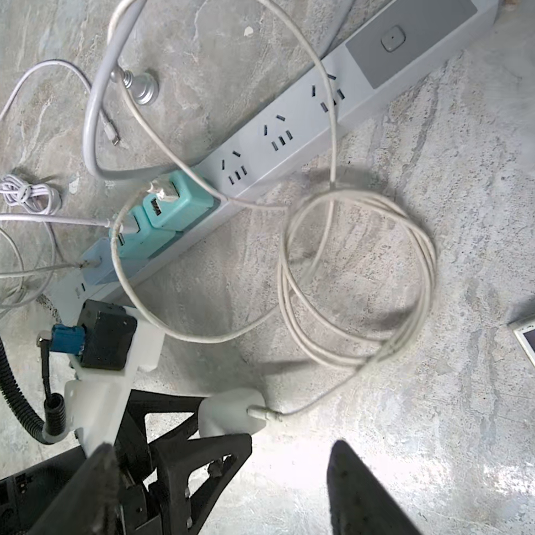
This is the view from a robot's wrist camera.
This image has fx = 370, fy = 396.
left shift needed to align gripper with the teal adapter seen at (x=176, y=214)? yep
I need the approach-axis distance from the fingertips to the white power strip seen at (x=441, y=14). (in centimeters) 20.5 centimeters
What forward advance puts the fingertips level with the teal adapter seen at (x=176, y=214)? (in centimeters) 19.9 centimeters
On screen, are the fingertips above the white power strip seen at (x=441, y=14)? nope
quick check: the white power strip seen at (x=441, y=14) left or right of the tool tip right
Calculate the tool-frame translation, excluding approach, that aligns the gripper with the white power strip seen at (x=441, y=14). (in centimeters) right by 13.8 centimeters, then up by 10.7 centimeters
